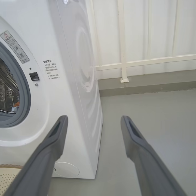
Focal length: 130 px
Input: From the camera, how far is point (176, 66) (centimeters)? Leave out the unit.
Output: 118.0
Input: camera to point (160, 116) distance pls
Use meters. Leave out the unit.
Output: 0.838
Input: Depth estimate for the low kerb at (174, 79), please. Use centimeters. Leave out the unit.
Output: 111.3
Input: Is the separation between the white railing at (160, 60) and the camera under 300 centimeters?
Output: yes
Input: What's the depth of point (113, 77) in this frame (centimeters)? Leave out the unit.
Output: 123.5
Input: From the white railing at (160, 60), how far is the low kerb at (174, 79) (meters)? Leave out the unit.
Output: 0.189
